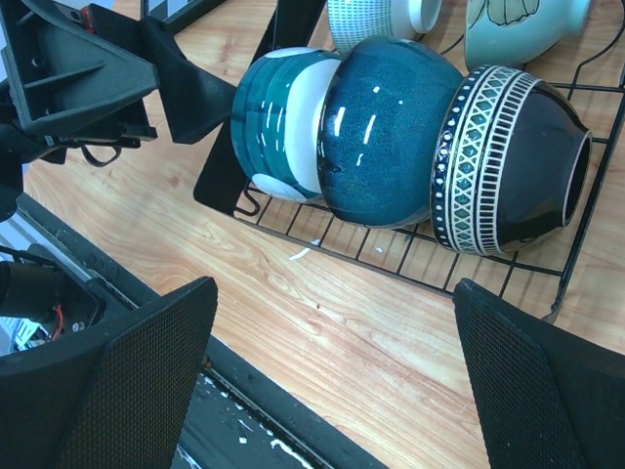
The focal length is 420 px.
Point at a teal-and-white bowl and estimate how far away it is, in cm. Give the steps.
Position in the image: (276, 121)
Endpoints: (270, 194), (292, 47)
Apparent size = √((292 − 270)² + (194 − 47)²) = 149 px
Actual size ≈ 10.3 cm
Depth = focal length × actual size / apparent size = 420 × 10.3 / 149 = 29.0 cm
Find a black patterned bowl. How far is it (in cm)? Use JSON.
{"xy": [518, 157], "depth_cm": 19.8}
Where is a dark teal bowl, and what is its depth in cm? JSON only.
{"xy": [384, 128], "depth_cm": 21.8}
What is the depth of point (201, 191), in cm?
35.1
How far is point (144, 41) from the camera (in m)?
0.317
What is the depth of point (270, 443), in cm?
34.1
